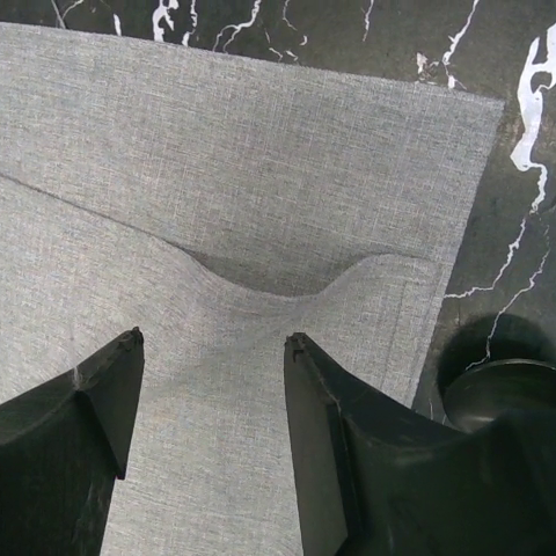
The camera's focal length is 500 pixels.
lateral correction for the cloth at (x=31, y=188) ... Left.
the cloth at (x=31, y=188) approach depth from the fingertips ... 11.2 centimeters.
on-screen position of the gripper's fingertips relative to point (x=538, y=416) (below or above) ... Above.
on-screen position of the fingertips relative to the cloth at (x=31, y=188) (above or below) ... Below.
